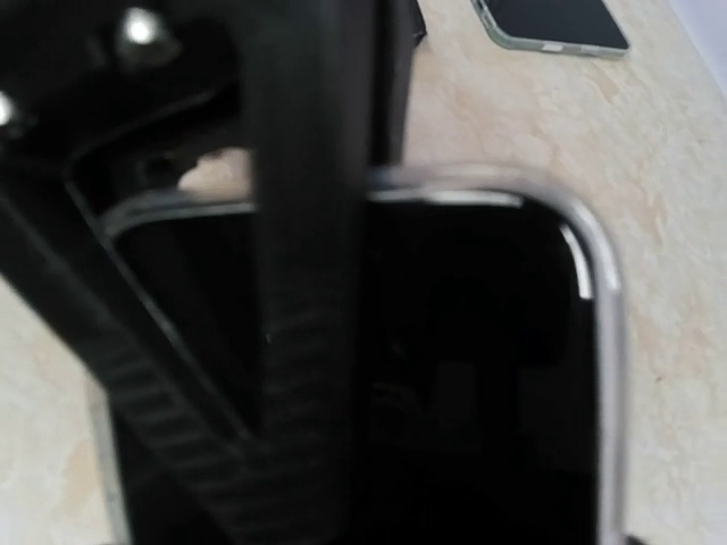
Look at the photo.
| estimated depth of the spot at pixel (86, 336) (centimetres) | 6.8 |
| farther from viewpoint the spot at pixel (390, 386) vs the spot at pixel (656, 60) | spot at pixel (656, 60) |
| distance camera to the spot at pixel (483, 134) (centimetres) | 35.0 |
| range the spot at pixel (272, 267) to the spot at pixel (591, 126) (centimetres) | 39.4 |
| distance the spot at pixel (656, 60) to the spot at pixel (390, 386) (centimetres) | 52.7 |
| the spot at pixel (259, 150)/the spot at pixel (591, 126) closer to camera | spot at pixel (259, 150) |
